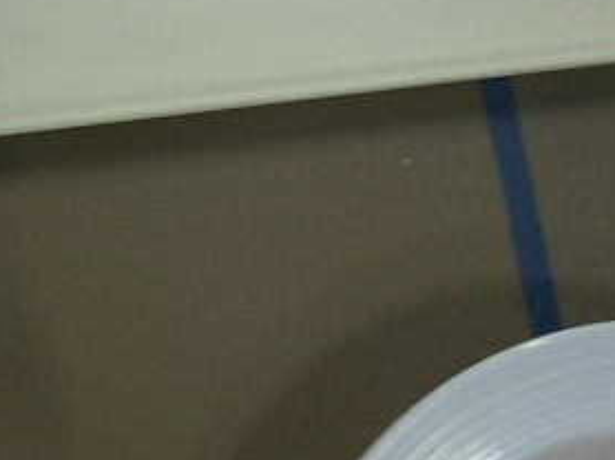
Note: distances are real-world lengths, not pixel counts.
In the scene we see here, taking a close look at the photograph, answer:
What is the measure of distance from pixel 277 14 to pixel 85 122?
2.55 inches

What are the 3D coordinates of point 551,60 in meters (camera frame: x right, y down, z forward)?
(0.071, -0.049, 0.307)

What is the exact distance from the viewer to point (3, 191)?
285 mm

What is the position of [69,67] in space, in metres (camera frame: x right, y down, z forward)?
(-0.067, -0.046, 0.288)

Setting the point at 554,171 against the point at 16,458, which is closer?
the point at 16,458

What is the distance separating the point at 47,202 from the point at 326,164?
8.1cm

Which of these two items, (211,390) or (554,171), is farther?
(554,171)

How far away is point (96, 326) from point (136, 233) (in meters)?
0.029

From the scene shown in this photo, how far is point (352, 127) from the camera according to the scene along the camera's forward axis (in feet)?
1.000

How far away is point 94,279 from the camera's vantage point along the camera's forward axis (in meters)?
0.287

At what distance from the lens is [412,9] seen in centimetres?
30.9

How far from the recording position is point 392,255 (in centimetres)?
30.3

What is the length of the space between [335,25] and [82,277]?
0.339 feet

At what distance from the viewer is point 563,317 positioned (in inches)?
12.24

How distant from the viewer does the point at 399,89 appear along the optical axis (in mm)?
309

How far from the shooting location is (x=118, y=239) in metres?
0.289

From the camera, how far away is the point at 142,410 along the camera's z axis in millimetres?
285

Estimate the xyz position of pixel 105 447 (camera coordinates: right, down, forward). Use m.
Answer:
(-0.057, 0.061, 0.282)

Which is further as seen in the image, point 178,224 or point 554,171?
point 554,171

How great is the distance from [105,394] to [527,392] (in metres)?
0.115

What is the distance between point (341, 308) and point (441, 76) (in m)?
0.072
